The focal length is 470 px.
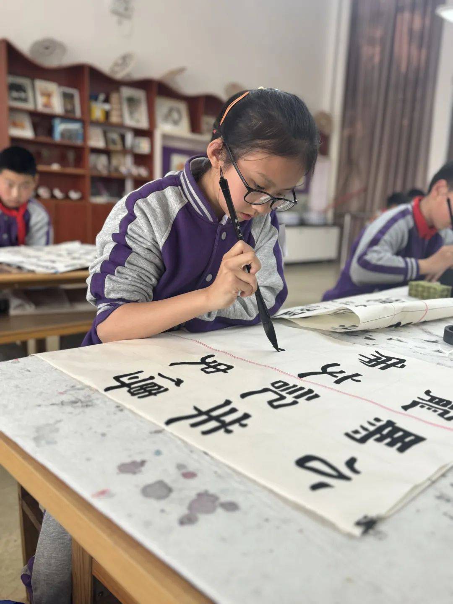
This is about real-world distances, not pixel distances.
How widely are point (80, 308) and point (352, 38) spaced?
6.07 m

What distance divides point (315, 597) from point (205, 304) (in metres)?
0.53

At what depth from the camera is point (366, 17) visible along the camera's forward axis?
6.07 meters

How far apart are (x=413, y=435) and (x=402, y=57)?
21.0ft

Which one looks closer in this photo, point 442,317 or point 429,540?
point 429,540

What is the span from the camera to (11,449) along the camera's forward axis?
0.46m

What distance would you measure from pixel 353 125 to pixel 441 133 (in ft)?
3.85

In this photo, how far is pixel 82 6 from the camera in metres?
4.48

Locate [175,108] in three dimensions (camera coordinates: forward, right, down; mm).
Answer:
(5238, -565, -2169)

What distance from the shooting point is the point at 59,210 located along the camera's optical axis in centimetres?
450

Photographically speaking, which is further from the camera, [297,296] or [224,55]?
[224,55]

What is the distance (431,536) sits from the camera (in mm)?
349

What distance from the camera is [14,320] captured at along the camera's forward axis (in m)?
1.71

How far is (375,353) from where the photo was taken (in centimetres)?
79

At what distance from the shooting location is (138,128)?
4.89 m

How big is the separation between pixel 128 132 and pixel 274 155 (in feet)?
14.7

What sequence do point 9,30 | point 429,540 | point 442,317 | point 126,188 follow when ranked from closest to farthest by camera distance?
point 429,540
point 442,317
point 9,30
point 126,188

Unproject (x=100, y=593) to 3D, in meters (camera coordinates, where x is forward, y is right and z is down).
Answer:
(0.58, -0.16, 0.36)

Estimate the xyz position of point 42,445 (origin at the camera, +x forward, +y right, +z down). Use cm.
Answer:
(45, -18, 14)

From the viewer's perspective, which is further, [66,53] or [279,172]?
[66,53]

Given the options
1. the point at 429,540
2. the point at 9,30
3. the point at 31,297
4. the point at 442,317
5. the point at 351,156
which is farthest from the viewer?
the point at 351,156

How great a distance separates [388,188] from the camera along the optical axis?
19.7 ft

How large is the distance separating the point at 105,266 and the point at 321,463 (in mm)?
576
